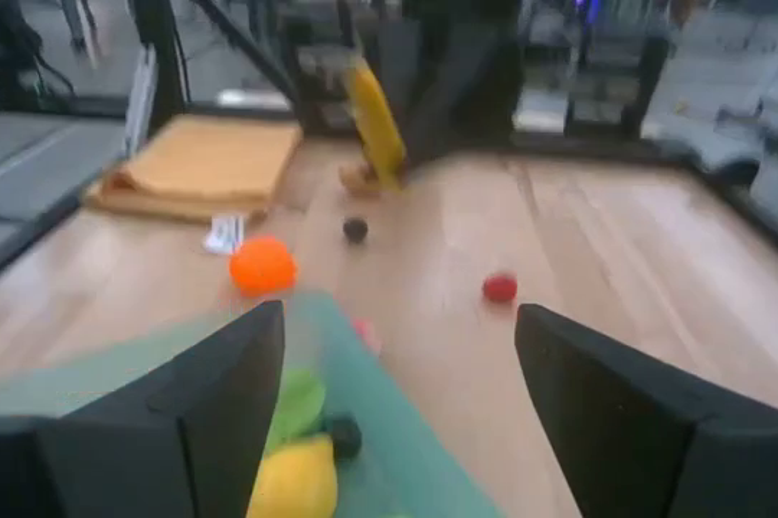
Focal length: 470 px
If a hook dragged the orange ball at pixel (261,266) horizontally until it reached the nearer side edge of the picture, would it move left or right? Answer: Left
If you extend the line from the red berry through the orange ball beyond the orange ball, does it keep heading left or right horizontally? Answer: Left
